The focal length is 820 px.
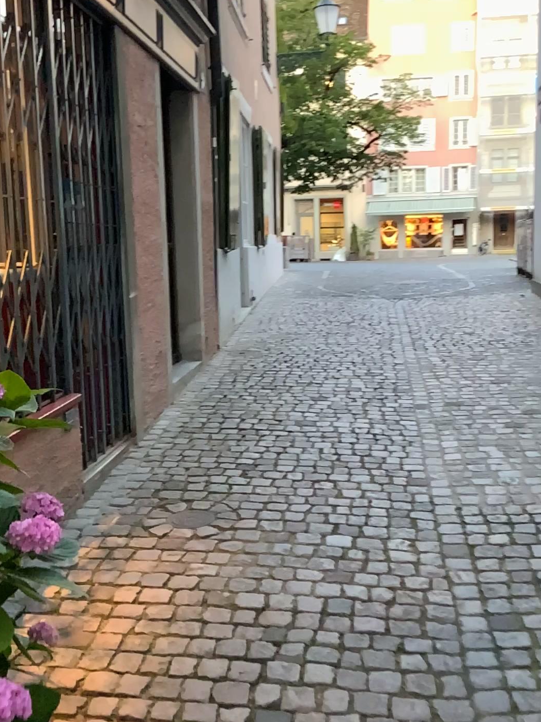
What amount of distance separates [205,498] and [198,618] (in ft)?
3.40

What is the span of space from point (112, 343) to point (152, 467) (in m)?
0.66

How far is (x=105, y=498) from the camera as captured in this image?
356cm

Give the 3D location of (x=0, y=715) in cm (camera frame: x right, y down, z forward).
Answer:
(-38, 50, 118)

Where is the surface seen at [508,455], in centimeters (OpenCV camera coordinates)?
(116, 46, 402)

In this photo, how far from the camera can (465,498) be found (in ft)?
11.5

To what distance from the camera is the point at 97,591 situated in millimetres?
2723

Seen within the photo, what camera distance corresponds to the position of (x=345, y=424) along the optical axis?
4707 mm

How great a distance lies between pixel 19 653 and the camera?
5.16 ft

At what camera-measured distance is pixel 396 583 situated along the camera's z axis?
2786 mm

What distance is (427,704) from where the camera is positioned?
2.15 meters

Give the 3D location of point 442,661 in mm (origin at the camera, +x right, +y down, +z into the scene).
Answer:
(484, 843, 2338)

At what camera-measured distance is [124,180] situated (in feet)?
13.7

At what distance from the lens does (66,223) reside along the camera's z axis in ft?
11.5

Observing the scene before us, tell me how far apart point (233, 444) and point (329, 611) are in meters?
1.84
